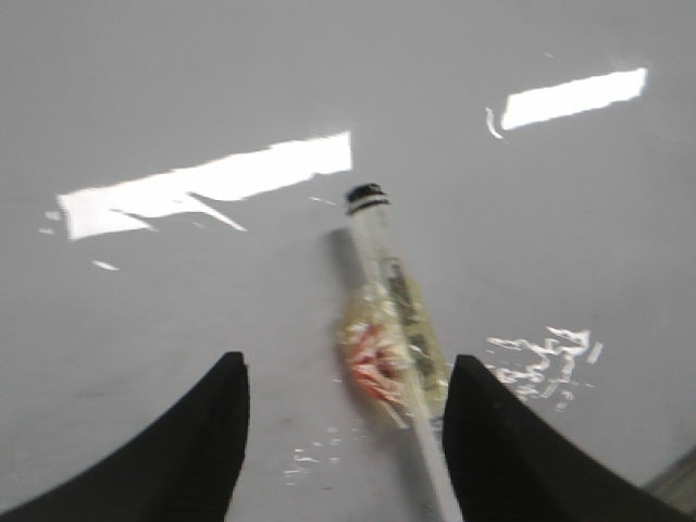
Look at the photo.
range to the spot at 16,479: 14.7 centimeters
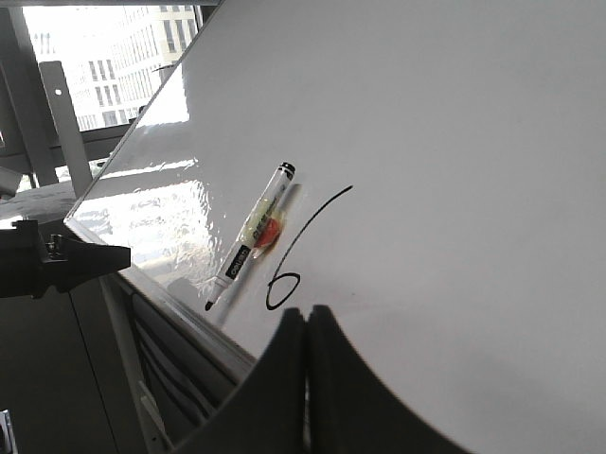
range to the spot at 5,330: 93.7 centimeters
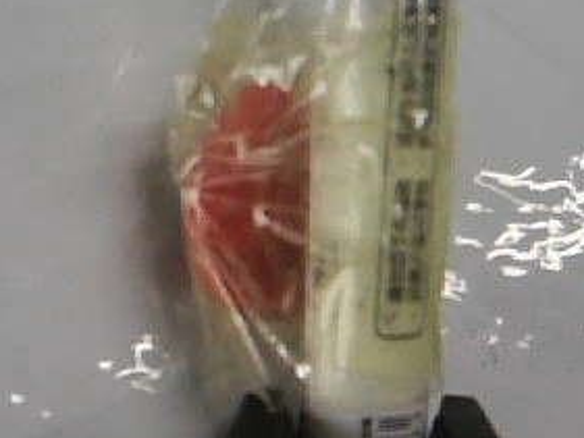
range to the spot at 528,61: 15.6 centimeters
